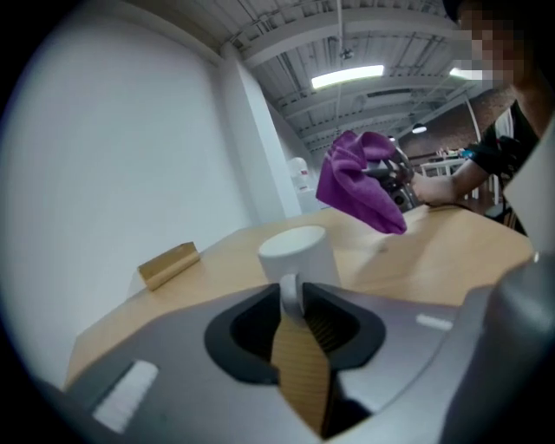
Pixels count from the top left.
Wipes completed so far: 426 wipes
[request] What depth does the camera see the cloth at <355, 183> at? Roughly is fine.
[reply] 142 mm
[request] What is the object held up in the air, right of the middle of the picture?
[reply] a purple cloth
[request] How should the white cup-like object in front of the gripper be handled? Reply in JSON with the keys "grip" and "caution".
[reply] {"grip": "close the jaws gently around its sides", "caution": "avoid knocking it over or squeezing too hard"}
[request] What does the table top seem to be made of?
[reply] It seems to be made of light-coloured wood.
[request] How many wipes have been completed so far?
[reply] 426 wipes
